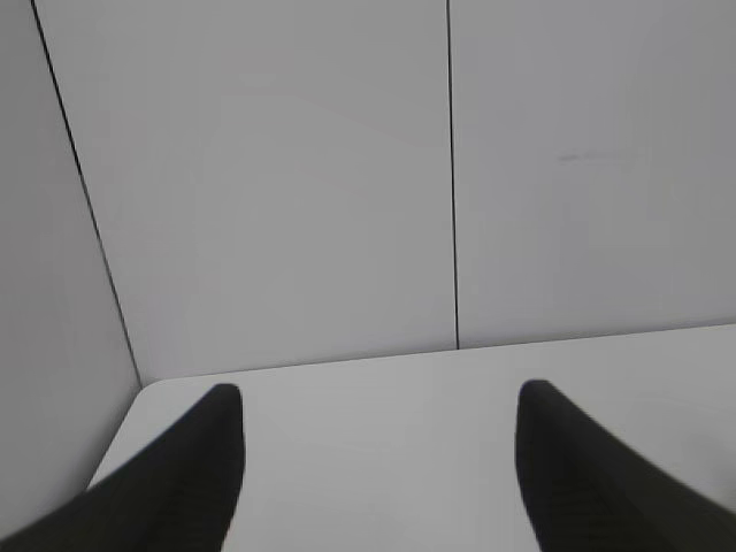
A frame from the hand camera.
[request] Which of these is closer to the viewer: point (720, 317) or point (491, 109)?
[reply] Point (491, 109)
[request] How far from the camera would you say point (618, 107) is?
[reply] Around 588mm
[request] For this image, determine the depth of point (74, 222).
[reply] Around 580mm
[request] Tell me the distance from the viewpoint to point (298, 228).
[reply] Around 631mm
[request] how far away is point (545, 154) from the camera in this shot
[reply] Around 606mm
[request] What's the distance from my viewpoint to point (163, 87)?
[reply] Around 566mm
